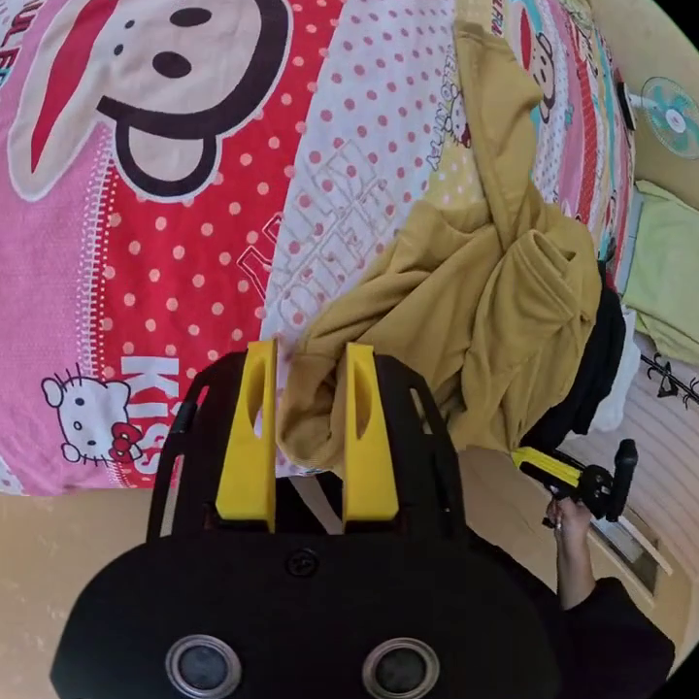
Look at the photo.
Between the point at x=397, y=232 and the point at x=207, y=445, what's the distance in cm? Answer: 17.6
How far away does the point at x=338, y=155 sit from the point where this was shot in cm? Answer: 14.1
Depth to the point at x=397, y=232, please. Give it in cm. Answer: 18.4
